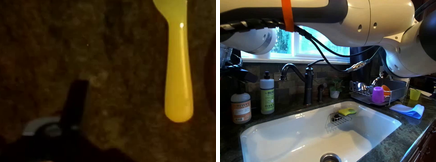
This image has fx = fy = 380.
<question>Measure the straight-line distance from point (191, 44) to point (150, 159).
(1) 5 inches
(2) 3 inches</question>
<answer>(1)</answer>
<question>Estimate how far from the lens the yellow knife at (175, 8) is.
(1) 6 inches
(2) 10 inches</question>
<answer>(2)</answer>
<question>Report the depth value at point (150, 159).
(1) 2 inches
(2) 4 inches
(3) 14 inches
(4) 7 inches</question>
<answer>(3)</answer>
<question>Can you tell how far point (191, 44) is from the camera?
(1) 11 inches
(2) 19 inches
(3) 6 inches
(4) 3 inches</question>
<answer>(1)</answer>
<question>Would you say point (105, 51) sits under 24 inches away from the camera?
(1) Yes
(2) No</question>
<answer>(1)</answer>
